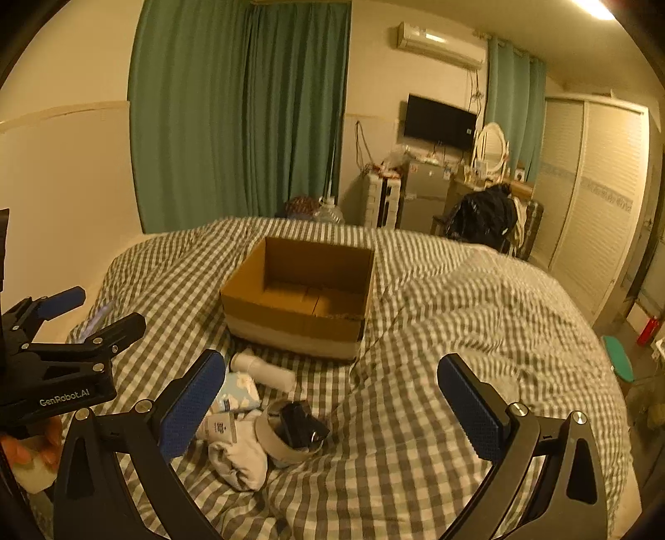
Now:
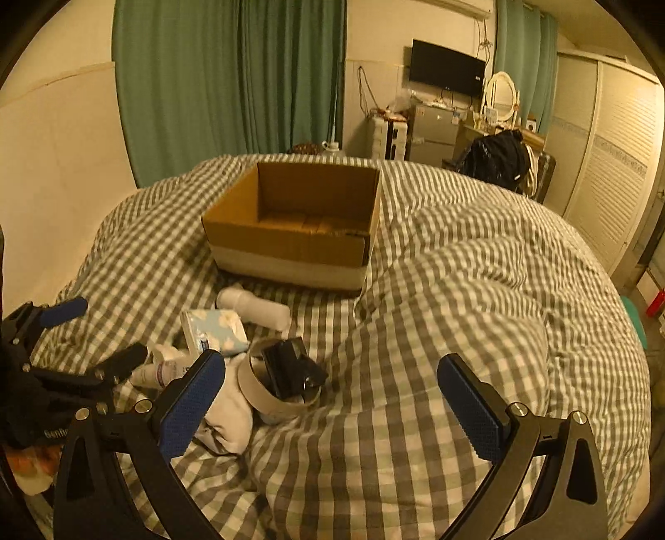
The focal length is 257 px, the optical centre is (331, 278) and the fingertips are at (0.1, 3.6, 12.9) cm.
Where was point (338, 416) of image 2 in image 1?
[339, 461]
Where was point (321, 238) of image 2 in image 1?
[323, 320]
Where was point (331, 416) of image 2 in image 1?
[334, 461]
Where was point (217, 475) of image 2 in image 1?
[242, 506]
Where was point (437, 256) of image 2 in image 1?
[421, 329]
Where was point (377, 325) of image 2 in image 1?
[369, 391]
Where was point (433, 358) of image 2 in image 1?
[412, 418]
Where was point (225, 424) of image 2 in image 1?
[249, 467]
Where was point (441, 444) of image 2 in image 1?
[415, 479]
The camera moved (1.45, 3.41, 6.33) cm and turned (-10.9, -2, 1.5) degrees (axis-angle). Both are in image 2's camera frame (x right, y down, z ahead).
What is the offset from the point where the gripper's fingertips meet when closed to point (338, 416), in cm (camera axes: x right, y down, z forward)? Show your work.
Same point in image 1: (339, 461)
Lens distortion: too large to triangulate
Depth ≈ 16.5 cm
Right of the camera ≈ 0.5 cm
Down from the camera ≈ 9.8 cm
From the fingertips = (right, down, depth) − fingertips = (0.5, 9.8, 16.5) − (0.1, 3.6, 12.9) = (0.4, 6.2, 3.6) cm
Between the fingers? no
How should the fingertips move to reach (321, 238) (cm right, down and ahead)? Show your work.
Same point in image 1: (323, 320)
Lens distortion: small
Without the rotation = (323, 320) rotated by (10.9, 2, -1.5) degrees = (332, 271)
Parallax in y = 271 − 238 = 33 px
Pixels from centre = 271 − 278 = -7 px
Depth = (focal length × move down − pixels from centre × move ahead) ÷ parallax = (257 × 3.41 − (-7) × 6.33) ÷ 33 = (876.37 − (-44.31)) ÷ 33 = 920.68 ÷ 33 = 27.9 cm
Right of the camera = (x − centre x) × depth ÷ focal length = (321 − 331) × 27.9 ÷ 257 = -1.1 cm
Down from the camera = (y − centre y) × depth ÷ focal length = (238 − 278) × 27.9 ÷ 257 = -4.3 cm
From the fingertips = (right, down, depth) − fingertips = (-1.1, -4.3, 27.9) − (0.1, 3.6, 12.9) = (-1.2, -7.9, 15.0) cm
Between the fingers? no
